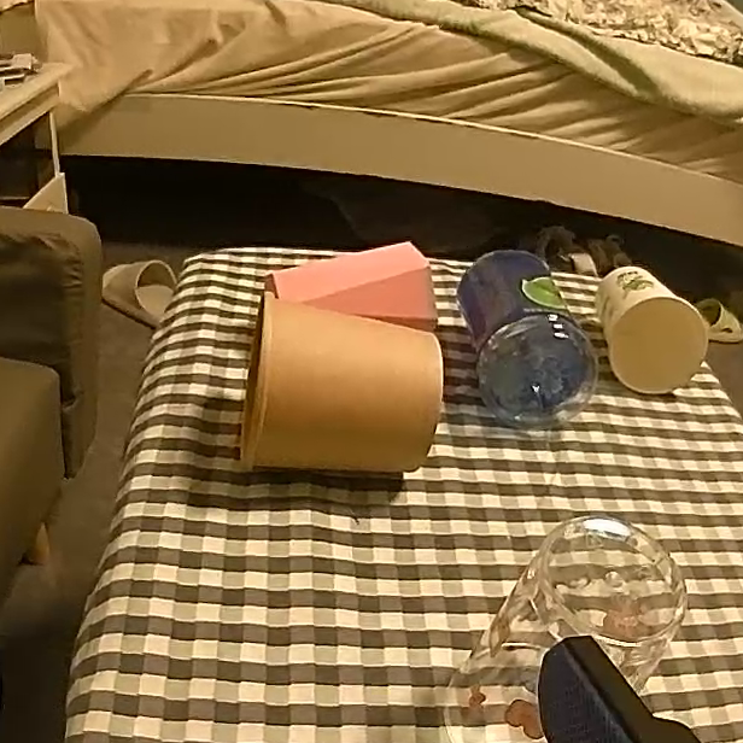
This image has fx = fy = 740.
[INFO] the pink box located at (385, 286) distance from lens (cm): 43.4
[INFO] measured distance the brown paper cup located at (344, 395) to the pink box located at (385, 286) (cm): 12.6
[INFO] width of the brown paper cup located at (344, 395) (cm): 9.1
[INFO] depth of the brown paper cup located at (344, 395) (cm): 33.6
